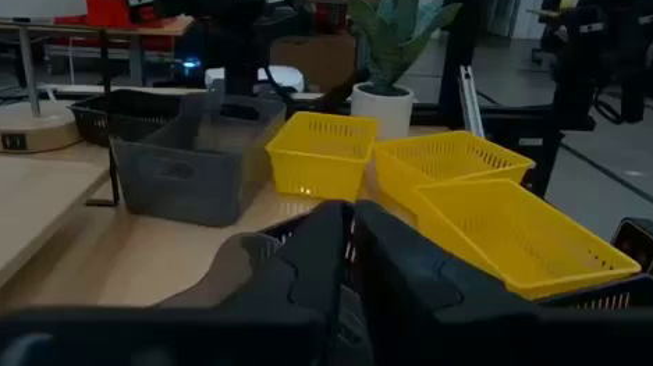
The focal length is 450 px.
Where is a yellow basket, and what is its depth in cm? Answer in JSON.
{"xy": [483, 219], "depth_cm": 47.1}
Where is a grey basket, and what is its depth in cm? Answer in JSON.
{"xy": [195, 169], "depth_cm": 43.4}
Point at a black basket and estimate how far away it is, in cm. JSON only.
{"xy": [131, 105], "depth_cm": 74.8}
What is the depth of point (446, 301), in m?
0.061
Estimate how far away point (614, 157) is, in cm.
315.6
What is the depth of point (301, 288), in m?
0.064
